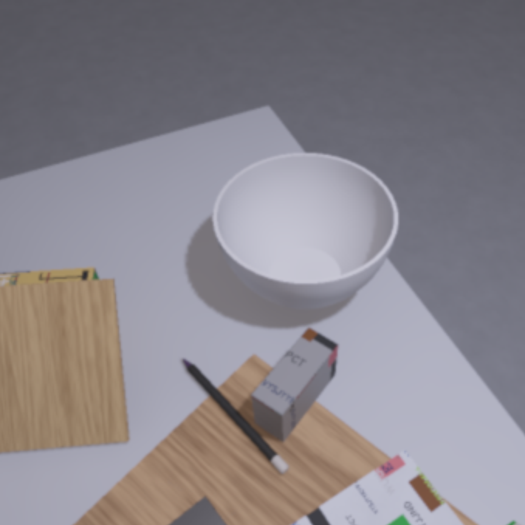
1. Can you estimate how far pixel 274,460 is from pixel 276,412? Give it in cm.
around 4.5 centimeters
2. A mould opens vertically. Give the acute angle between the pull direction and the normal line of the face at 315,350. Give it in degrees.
around 0 degrees
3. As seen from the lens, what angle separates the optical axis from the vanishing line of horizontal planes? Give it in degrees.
around 49 degrees
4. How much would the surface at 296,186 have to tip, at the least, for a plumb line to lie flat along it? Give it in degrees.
around 20 degrees
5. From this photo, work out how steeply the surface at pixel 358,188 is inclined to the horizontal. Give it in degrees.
around 78 degrees
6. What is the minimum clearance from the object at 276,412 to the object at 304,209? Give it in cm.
around 2.1 centimeters
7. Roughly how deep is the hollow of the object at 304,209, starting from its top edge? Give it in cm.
around 8.7 centimeters
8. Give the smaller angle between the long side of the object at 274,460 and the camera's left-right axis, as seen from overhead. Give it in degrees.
around 50 degrees
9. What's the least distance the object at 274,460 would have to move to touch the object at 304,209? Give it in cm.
around 8.2 centimeters
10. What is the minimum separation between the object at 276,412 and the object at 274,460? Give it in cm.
around 0.5 centimeters
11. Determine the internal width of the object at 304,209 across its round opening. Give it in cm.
around 15.6 centimeters
